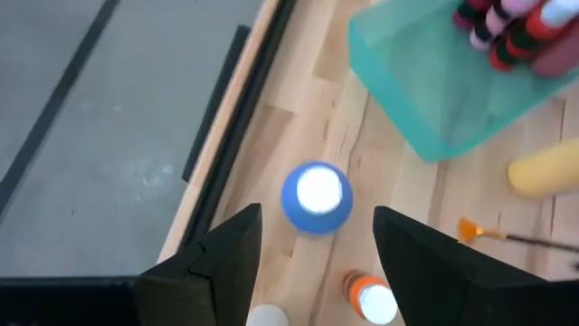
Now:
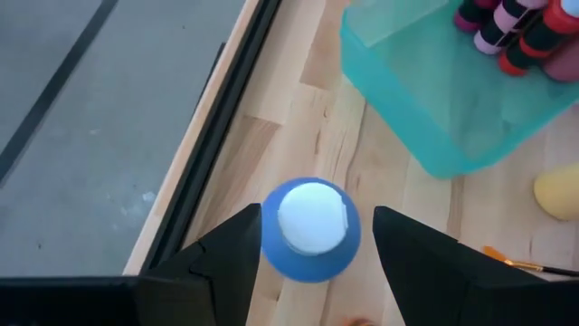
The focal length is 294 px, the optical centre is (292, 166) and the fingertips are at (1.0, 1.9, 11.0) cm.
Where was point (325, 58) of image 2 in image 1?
[334, 53]
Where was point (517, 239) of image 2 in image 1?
[489, 212]
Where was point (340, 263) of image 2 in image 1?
[337, 222]
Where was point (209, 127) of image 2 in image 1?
[236, 115]
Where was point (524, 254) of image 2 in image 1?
[493, 223]
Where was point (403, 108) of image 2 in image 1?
[399, 102]
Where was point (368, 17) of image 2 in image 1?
[373, 20]
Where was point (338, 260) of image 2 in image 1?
[336, 219]
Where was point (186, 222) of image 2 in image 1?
[218, 194]
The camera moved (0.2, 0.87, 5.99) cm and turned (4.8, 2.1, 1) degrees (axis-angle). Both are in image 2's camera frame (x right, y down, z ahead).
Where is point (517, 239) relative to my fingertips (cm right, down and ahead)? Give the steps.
Same point in image 1: (489, 212)
Lens distortion: small
Corrected for the turn = (489, 212) rotated by (-4.8, -2.1, -1) degrees = (478, 233)
Parallax in x = 478 − 517 = -39 px
Pixels from centre = 478 − 292 = 186 px
Depth = (focal length × move right − pixels from centre × move ahead) ÷ parallax = (294 × 0.2 − 186 × 5.99) ÷ (-39) = (58.8 − 1114.14) ÷ (-39) = -1055.34 ÷ (-39) = 27.1 cm
Right of the camera ≈ 21.2 cm
Down from the camera ≈ 6.9 cm
From the fingertips = (right, down, depth) − fingertips = (21.2, 6.9, 27.1) − (1.0, 1.9, 11.0) = (20.2, 5.0, 16.1) cm
Between the fingers? no
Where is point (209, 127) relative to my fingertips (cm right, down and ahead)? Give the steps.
Same point in image 1: (236, 115)
Lens distortion: small
Corrected for the turn = (236, 115) rotated by (-4.8, -2.1, -1) degrees = (225, 141)
Parallax in x = 225 − 209 = 16 px
Pixels from centre = 225 − 292 = -67 px
Depth = (focal length × move right − pixels from centre × move ahead) ÷ parallax = (294 × 0.2 − (-67) × 5.99) ÷ 16 = (58.8 − (-401.33)) ÷ 16 = 460.13 ÷ 16 = 28.8 cm
Right of the camera = (x − centre x) × depth ÷ focal length = (209 − 292) × 28.8 ÷ 294 = -8.1 cm
Down from the camera = (y − centre y) × depth ÷ focal length = (127 − 166) × 28.8 ÷ 294 = -3.8 cm
From the fingertips = (right, down, depth) − fingertips = (-8.1, -3.8, 28.8) − (1.0, 1.9, 11.0) = (-9.1, -5.7, 17.8) cm
Between the fingers? no
